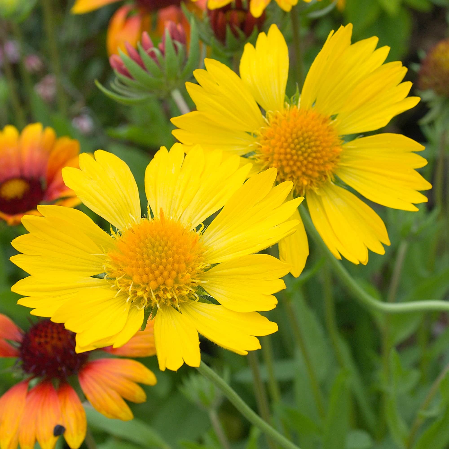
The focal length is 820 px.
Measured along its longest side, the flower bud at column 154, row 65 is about 30mm.
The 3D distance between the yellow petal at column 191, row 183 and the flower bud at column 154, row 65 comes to 43mm.
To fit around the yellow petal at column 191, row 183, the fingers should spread 26mm.
